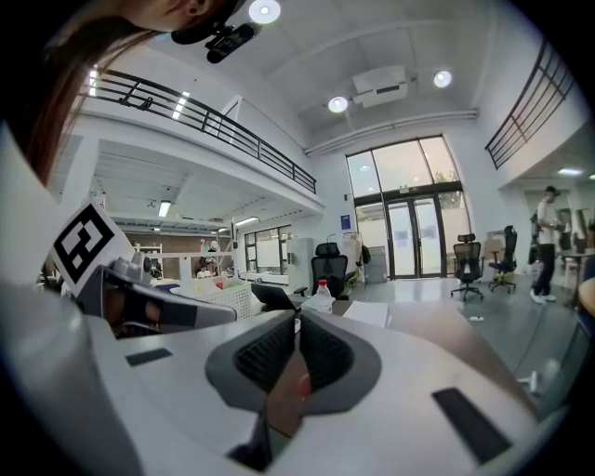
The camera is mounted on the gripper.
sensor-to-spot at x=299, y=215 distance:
5.0 m.
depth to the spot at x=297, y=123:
4.0 m.
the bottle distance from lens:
0.6 m.
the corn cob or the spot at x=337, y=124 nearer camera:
Not visible.
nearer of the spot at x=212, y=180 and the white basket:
The white basket.
